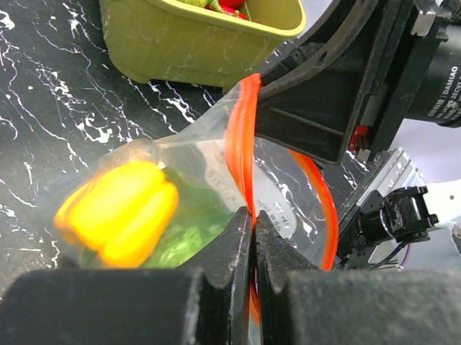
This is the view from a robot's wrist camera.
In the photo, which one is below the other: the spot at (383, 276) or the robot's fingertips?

the spot at (383, 276)

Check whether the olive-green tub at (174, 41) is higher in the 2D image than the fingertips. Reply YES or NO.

YES

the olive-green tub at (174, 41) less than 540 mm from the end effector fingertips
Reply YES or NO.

YES

